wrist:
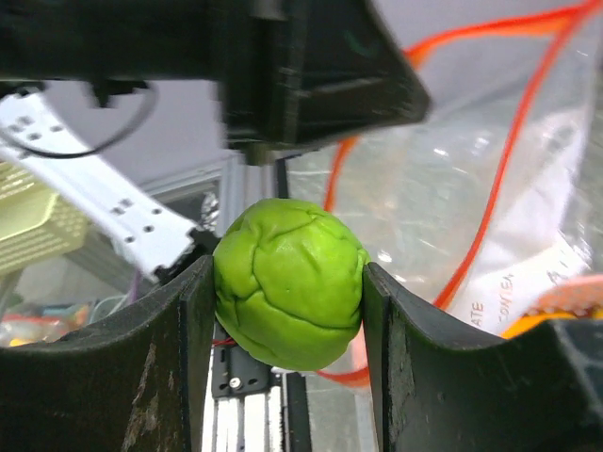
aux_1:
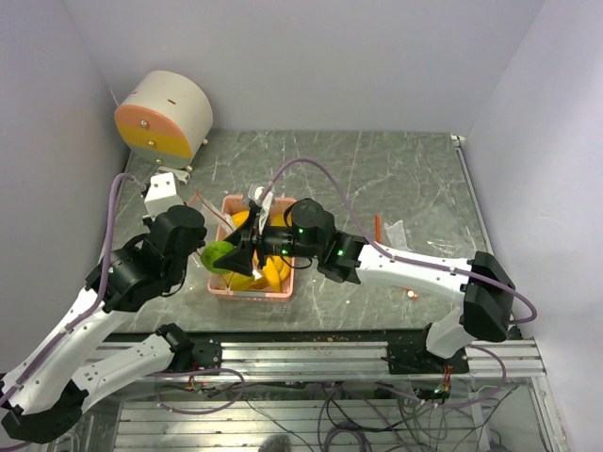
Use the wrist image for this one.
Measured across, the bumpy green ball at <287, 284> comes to 5.2 centimeters.
